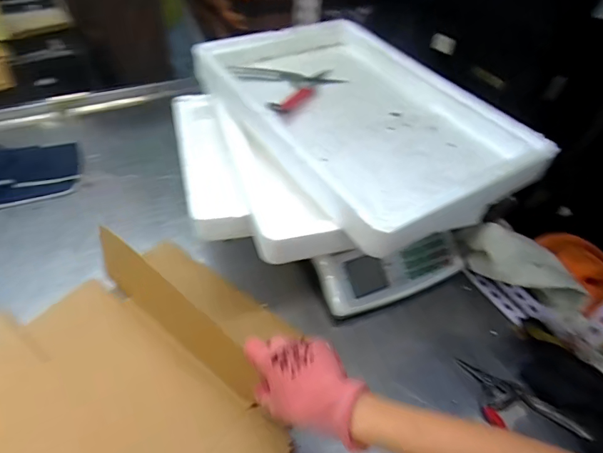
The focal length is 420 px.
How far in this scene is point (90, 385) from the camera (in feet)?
1.640

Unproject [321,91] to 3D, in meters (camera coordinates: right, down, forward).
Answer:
(0.030, -0.200, 0.625)

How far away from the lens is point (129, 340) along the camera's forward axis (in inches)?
21.12

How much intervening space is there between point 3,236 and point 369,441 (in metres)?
0.612

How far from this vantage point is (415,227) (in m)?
0.454

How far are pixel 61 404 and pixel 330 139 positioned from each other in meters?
0.449

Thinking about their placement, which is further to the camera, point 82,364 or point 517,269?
point 517,269

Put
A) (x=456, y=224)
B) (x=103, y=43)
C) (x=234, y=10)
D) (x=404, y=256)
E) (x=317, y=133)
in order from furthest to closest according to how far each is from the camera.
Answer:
(x=234, y=10), (x=103, y=43), (x=404, y=256), (x=317, y=133), (x=456, y=224)

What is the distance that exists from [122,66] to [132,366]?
81.7 cm

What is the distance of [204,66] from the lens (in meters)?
0.638

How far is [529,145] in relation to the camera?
0.521m

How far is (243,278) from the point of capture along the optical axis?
0.647 metres

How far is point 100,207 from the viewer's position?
2.323 ft

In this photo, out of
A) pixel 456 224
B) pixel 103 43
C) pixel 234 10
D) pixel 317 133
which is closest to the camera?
pixel 456 224

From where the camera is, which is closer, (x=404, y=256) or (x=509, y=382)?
(x=509, y=382)

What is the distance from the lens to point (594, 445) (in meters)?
0.499

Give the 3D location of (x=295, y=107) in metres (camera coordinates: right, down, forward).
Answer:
(-0.008, -0.165, 0.589)

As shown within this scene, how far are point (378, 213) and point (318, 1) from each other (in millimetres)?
604

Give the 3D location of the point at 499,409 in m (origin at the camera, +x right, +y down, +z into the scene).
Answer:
(0.246, 0.227, 0.525)

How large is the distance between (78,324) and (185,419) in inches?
7.65

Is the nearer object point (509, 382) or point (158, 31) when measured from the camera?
point (509, 382)

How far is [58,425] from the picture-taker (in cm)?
46.7

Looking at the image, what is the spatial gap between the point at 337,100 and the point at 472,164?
0.216m
